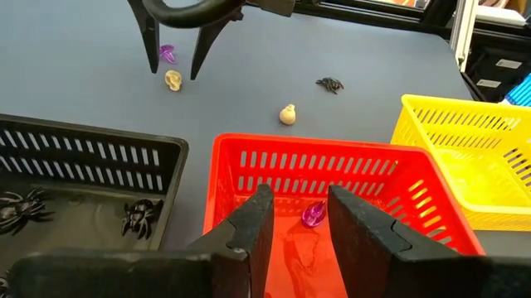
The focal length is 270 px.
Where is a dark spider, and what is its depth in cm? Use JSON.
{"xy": [143, 212], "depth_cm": 18.7}
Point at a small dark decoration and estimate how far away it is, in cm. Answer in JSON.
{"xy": [328, 83], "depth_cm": 32.6}
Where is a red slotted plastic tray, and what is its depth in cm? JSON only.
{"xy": [390, 173], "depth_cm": 20.5}
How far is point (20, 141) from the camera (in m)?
0.168
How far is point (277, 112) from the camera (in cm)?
28.2
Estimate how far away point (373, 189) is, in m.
0.216
